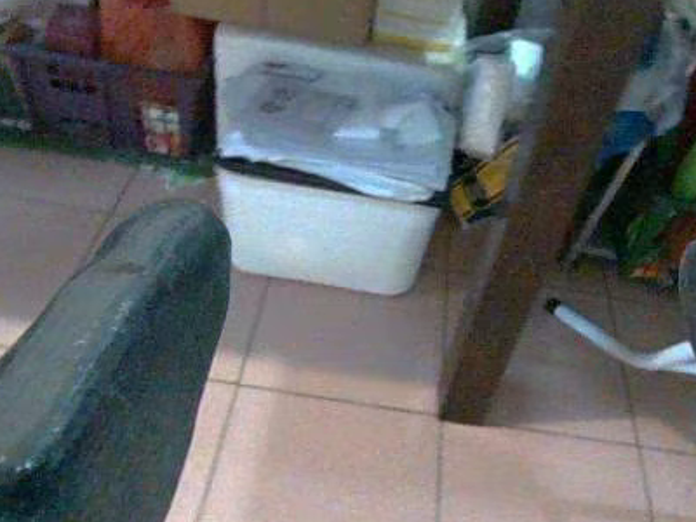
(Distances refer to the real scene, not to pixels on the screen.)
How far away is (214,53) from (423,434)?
67.7 cm

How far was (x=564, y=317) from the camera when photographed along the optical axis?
3.394 feet

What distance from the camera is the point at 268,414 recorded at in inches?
36.89

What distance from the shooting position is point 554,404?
98.1 centimetres

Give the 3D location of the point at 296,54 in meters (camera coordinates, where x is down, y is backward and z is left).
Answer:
(-0.304, -1.037, 0.075)

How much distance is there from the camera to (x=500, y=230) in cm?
72.0

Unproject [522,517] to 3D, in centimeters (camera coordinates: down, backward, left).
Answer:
(31.3, -87.5, -21.5)

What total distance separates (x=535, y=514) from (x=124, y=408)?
89.6cm

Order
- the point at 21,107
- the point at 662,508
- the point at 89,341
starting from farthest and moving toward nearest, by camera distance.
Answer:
the point at 21,107, the point at 662,508, the point at 89,341

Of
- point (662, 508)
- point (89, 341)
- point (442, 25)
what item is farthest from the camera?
point (442, 25)

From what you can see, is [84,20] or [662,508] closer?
[662,508]

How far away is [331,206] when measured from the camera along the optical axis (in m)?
0.948

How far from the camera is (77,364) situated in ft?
0.217

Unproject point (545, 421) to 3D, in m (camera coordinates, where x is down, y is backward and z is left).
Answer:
(0.218, -0.961, -0.269)

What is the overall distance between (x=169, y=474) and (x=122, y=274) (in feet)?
0.082

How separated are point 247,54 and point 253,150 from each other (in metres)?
0.219

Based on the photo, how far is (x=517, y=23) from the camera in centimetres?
114.8

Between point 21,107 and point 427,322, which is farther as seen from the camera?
point 21,107

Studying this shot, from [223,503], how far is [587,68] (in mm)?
630

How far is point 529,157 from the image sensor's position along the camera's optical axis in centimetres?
63.3

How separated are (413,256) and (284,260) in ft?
0.615

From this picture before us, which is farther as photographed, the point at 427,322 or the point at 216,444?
the point at 427,322

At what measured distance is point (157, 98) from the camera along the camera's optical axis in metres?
1.151
